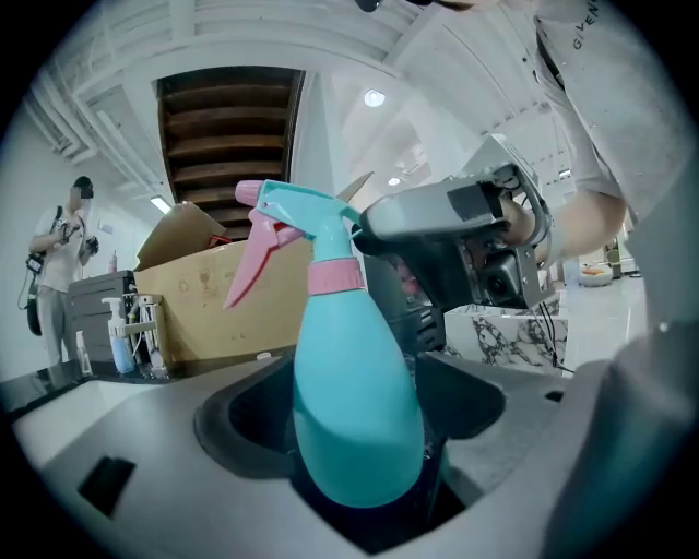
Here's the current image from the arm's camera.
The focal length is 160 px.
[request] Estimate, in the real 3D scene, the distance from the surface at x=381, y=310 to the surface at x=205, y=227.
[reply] 93.6 centimetres.
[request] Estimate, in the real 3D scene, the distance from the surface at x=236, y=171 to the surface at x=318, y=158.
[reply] 104.4 centimetres.
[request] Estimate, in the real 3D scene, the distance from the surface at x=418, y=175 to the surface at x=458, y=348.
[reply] 143.5 centimetres.
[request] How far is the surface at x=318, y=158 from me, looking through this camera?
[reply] 91.6 centimetres.
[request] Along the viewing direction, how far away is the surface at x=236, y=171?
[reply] 128.0 centimetres.
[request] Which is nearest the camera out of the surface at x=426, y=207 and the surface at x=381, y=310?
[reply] The surface at x=426, y=207.
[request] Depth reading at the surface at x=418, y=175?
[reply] 130.5 centimetres.
